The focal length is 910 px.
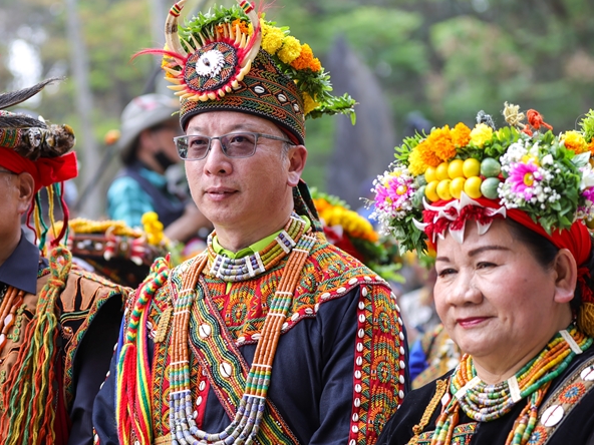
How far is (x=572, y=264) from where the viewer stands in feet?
9.10

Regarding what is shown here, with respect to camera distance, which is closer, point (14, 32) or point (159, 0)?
point (159, 0)

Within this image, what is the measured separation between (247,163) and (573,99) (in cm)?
1670

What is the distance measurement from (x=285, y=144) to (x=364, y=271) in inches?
21.9

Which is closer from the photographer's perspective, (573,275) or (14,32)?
(573,275)

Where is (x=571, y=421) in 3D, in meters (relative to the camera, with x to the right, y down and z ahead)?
(0.75, 0.54, 2.52)

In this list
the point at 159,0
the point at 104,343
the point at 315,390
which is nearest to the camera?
the point at 315,390

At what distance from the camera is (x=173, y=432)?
10.3ft

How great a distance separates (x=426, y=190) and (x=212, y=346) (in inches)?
38.3

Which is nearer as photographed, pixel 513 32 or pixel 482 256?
pixel 482 256

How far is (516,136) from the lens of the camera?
276 centimetres

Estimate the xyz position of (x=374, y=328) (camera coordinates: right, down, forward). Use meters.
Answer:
(0.27, 0.36, 3.13)

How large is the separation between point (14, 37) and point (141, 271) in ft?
69.0

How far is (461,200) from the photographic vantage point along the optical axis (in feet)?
8.88

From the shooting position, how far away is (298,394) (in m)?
3.11

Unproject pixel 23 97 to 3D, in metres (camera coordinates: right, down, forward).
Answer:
(-1.16, -0.53, 3.82)

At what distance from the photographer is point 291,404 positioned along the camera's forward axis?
3.09 metres

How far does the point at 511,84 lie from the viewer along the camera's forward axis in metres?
19.1

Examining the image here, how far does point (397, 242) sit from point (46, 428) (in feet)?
5.11

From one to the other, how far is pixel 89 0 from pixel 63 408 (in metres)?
21.7

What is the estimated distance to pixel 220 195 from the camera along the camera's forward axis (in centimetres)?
325

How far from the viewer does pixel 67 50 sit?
23.8 meters

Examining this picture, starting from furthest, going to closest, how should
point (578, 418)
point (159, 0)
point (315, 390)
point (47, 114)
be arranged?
point (47, 114) > point (159, 0) > point (315, 390) > point (578, 418)
